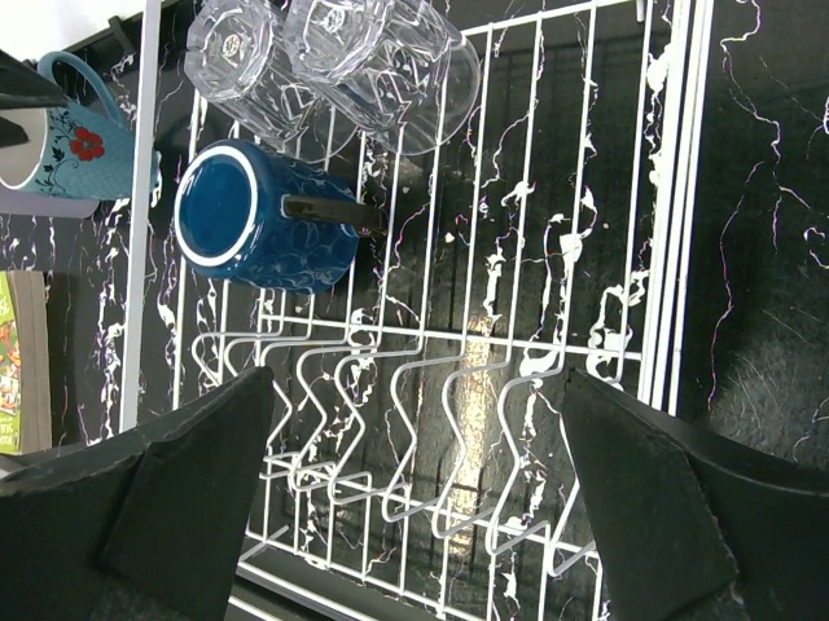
fingertip-to-dish rack near (x=674, y=259) lateral offset: right 142 millimeters
gripper approach offset of the dish rack near (x=674, y=259): 120 millimeters
